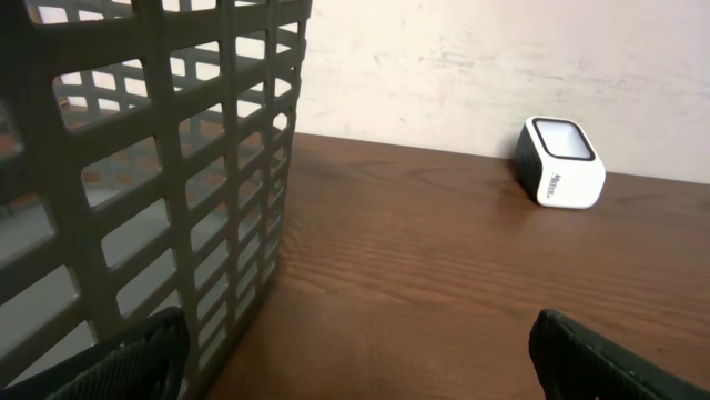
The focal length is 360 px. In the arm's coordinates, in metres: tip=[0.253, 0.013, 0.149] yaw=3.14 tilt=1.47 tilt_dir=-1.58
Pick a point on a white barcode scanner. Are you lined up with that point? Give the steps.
White barcode scanner: pixel (560, 171)
Spot straight below the gripper: below the image
Error right in the image ~ 0.271 m
Error up in the image ~ 0.343 m
Image right, in the arm's axes = (cos(yaw), sin(yaw)) = (cos(3.14), sin(3.14)) = (-1.000, 0.002)
Image up, in the arm's axes = (-sin(yaw), cos(yaw)) = (-0.002, -1.000)
Move = error right * image right + error up * image up = 0.271 * (-1.000, 0.002) + 0.343 * (-0.002, -1.000) = (-0.272, -0.342) m
Target = tip + move = (0.253, 0.013) + (-0.272, -0.342) = (-0.019, -0.329) m
Length of the move = sqrt((-0.272)**2 + (-0.342)**2) = 0.437 m
Lined up (within 0.02 m)? 0.437 >= 0.02, so no
